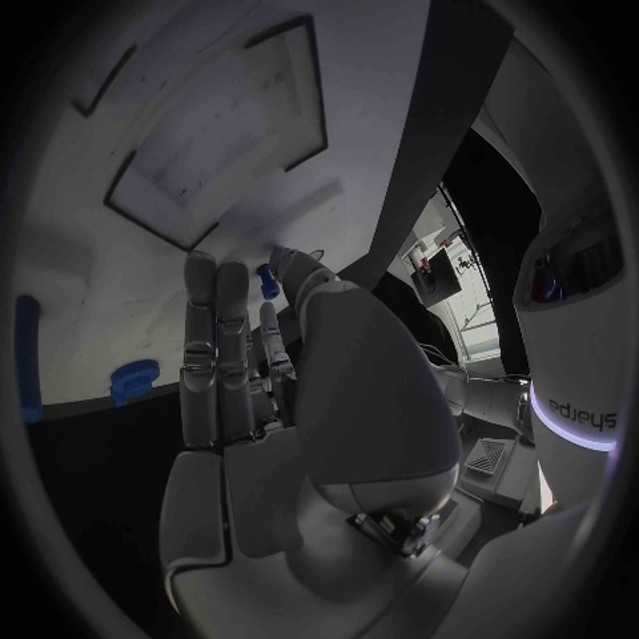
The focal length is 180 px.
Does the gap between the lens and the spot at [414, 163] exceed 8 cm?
Yes

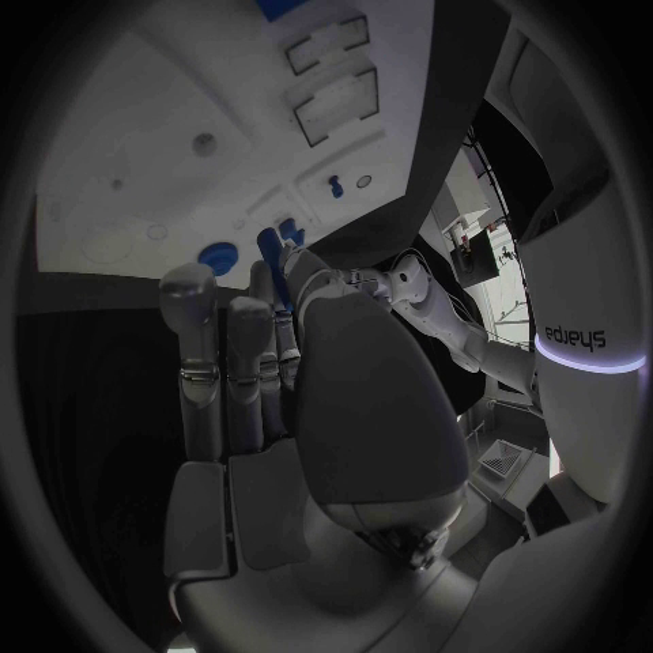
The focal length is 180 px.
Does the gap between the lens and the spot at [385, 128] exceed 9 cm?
Yes

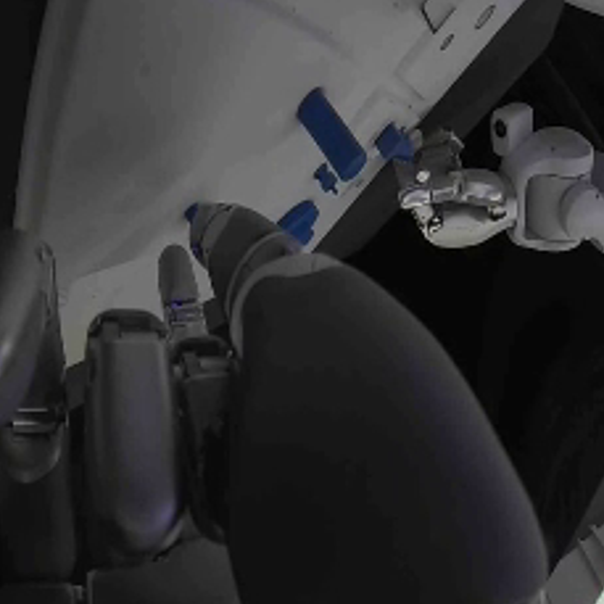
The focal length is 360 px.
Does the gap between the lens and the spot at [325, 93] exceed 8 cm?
Yes

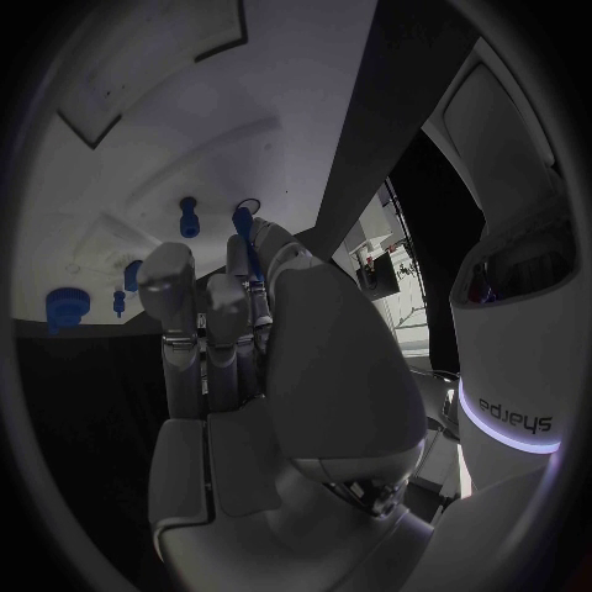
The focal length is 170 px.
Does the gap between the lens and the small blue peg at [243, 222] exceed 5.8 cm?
Yes

